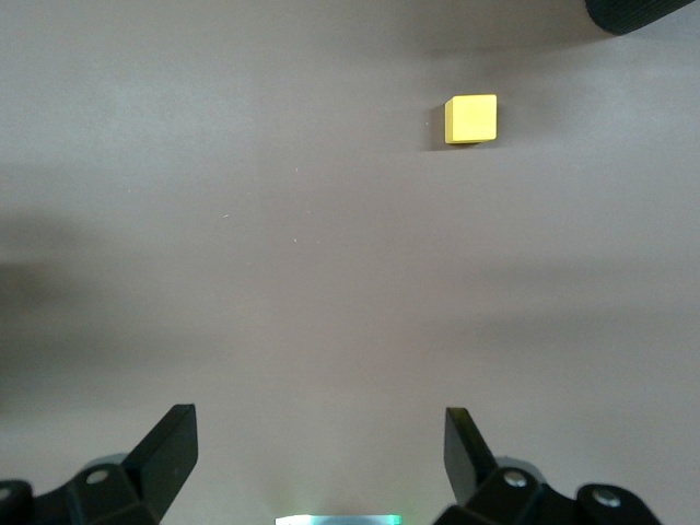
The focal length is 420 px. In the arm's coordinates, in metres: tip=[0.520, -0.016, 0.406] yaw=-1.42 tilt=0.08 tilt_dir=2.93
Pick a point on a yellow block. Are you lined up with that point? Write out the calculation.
Yellow block: pixel (470, 114)
Where the gripper would land: (349, 252)
Error right in the picture ≈ 0.140 m
Error up in the picture ≈ 0.166 m
Picture right, in the arm's axes = (cos(yaw), sin(yaw)) = (cos(-1.42), sin(-1.42)) = (0.150, -0.989)
Picture up, in the arm's axes = (-sin(yaw), cos(yaw)) = (0.989, 0.150)
Move = error right · picture right + error up · picture up = 0.140 · (0.150, -0.989) + 0.166 · (0.989, 0.150) = (0.185, -0.114) m
New position = tip + move = (0.520, -0.016) + (0.185, -0.114) = (0.705, -0.130) m
Length of the move = √(0.185² + (-0.114)²) = 0.217 m
Lined up (within 0.02 m)? 0.217 ≥ 0.02, so no
